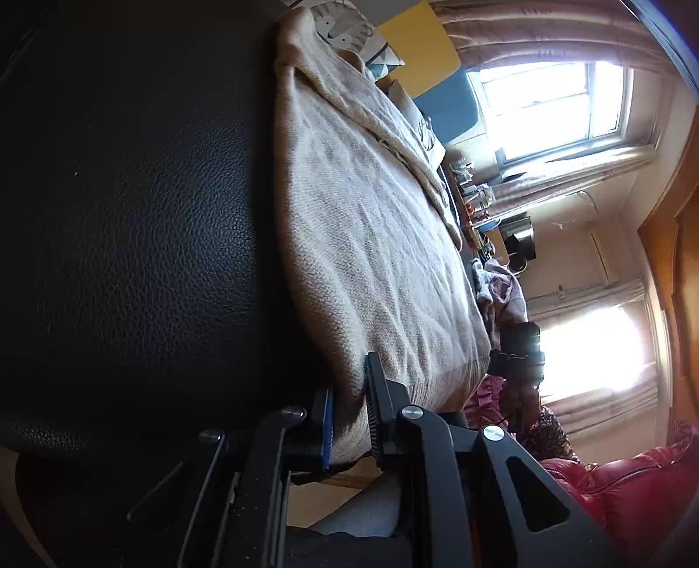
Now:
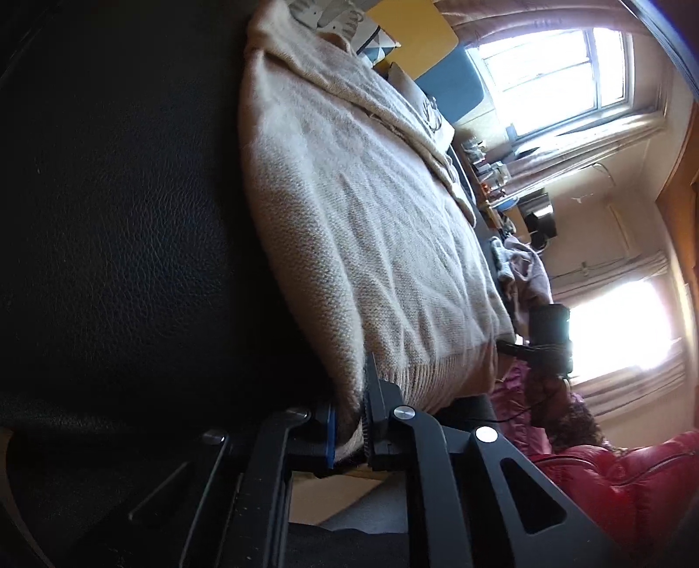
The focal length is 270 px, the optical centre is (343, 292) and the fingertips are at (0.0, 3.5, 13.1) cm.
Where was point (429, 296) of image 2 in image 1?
[425, 321]
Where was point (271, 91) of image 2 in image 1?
[302, 114]
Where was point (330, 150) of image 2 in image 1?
[350, 179]
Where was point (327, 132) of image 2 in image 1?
[346, 159]
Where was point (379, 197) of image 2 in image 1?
[388, 227]
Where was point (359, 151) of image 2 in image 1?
[372, 180]
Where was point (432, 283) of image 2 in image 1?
[427, 309]
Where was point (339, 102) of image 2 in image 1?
[355, 127]
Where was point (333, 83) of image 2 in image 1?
[352, 107]
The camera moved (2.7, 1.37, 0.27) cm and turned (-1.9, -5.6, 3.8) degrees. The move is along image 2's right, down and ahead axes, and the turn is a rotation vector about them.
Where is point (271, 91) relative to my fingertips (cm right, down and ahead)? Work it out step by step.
Match in image 1: (302, 114)
Lens distortion: too large to triangulate
Estimated depth ~ 14.4 cm
Right of the camera ~ -5.0 cm
Down from the camera ~ -13.9 cm
Offset = (right, down, depth) - fingertips = (-5.0, -13.9, 14.4) - (0.0, 3.5, 13.1) = (-5.0, -17.4, 1.3) cm
Would closing now pinch that exact spot? no
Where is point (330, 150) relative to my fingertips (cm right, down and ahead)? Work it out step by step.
Match in image 1: (350, 179)
Lens distortion: large, but it mostly cancels out here
With the camera's turn undone = (350, 179) rotated by (1.9, 5.6, -3.8) degrees = (369, 166)
Disparity in x = 369 - 330 = 39 px
Pixels from centre = 369 - 343 = 26 px
Depth = (focal length * move right - pixels from centre * move ahead) / disparity = (270 * 2.7 - 26 * 0.27) / 39 = (729 - 7.02) / 39 = 721.98 / 39 = 18.5 cm
Right of the camera ~ -1.0 cm
Down from the camera ~ -10.8 cm
Offset = (right, down, depth) - fingertips = (-1.0, -10.8, 18.5) - (0.0, 3.5, 13.1) = (-1.0, -14.3, 5.4) cm
Would closing now pinch that exact spot? no
